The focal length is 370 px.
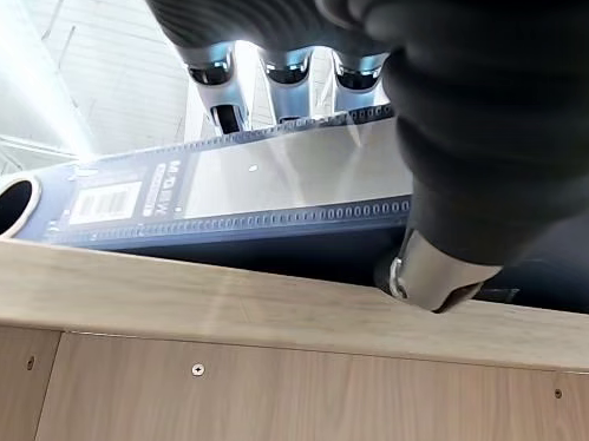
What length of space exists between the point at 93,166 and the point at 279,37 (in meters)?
0.125

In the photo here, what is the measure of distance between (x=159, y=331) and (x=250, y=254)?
3.6cm

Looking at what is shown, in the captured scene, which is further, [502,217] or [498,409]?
[498,409]

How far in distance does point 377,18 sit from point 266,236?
76 mm

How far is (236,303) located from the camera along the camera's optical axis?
11.3cm

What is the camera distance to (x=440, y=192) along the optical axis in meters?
0.063

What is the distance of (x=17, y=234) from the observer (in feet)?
0.539

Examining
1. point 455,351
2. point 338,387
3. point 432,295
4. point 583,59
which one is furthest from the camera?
point 338,387

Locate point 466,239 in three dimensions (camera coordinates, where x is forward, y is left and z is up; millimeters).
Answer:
(68, -33, -4)

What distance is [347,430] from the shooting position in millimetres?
288

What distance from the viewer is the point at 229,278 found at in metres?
0.116

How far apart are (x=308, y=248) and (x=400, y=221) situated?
0.032 m

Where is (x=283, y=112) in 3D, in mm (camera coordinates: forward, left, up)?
(153, 4, 43)

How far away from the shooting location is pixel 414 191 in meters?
0.074

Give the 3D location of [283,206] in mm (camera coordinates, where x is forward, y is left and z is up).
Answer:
(119, 3, 4)

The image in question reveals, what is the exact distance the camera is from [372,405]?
29.8 centimetres

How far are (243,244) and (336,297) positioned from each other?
3.5 cm

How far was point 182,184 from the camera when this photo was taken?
14.5 cm

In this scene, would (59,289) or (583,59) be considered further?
(59,289)

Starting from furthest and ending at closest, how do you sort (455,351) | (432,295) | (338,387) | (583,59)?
(338,387) > (455,351) > (432,295) > (583,59)

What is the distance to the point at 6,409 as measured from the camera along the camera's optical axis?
0.150 meters

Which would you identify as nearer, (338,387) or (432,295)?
(432,295)

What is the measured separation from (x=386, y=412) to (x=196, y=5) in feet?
1.036
